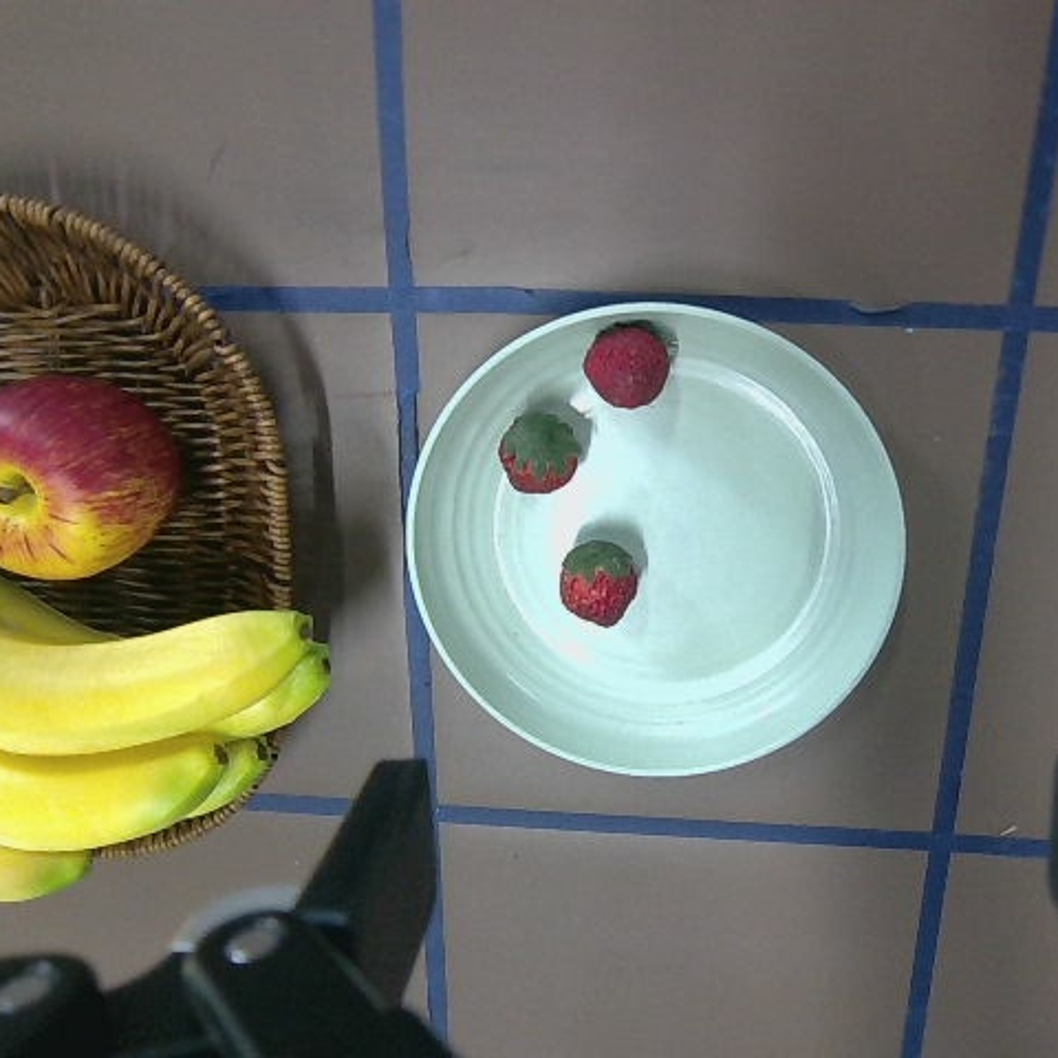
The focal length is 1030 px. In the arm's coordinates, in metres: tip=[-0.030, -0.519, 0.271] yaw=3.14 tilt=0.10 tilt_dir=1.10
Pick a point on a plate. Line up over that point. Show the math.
Plate: at (783, 554)
Going straight down, the gripper lands at: (739, 431)
Gap right in the image ~ 0.018 m
Gap up in the image ~ -0.052 m
Image right, in the arm's axes = (cos(yaw), sin(yaw)) = (cos(3.14), sin(3.14)) = (-1.000, 0.002)
Image up, in the arm's axes = (-sin(yaw), cos(yaw)) = (-0.002, -1.000)
Move = gap right * image right + gap up * image up = 0.018 * (-1.000, 0.002) + (-0.052) * (-0.002, -1.000) = (-0.018, 0.052) m
Goal = tip + move = (-0.030, -0.519) + (-0.018, 0.052) = (-0.048, -0.467) m
Length of the move = sqrt((-0.018)**2 + 0.052**2) = 0.055 m
Lined up to begin with (within 0.02 m)? 0.055 >= 0.02, so no
